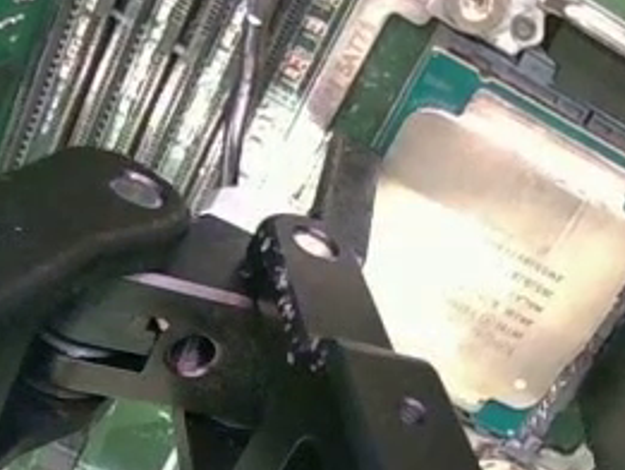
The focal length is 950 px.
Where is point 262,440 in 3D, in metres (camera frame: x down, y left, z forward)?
(0.021, 0.005, 0.098)

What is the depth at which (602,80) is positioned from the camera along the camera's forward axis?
0.141m

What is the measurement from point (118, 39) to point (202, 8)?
0.55 inches

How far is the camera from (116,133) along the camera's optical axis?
157 mm

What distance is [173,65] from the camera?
15.2 cm

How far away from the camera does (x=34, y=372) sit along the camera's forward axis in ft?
0.347

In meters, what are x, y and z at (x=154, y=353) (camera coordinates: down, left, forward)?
(0.013, 0.017, 0.108)

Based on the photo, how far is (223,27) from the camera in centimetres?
14.8

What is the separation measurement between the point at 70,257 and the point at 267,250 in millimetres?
25

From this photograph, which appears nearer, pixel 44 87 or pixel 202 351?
pixel 202 351

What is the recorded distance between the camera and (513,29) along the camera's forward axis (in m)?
0.138

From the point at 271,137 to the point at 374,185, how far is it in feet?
0.070

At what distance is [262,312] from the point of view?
107mm

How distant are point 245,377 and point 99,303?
0.018 m

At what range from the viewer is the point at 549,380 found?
156 mm

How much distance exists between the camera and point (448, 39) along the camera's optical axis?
0.459 feet

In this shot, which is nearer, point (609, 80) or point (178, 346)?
point (178, 346)

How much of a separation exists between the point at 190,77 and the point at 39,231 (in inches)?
2.43

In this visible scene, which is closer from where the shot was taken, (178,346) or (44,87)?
(178,346)

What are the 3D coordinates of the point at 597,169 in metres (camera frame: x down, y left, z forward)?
(-0.010, -0.043, 0.141)

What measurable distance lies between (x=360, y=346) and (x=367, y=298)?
0.044 ft
